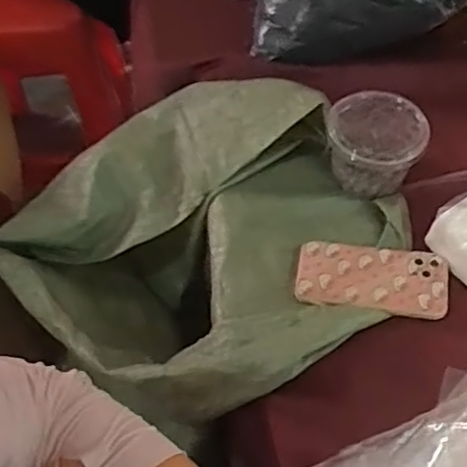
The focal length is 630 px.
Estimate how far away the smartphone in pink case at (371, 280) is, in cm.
69.0
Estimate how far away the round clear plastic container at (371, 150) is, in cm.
74.7
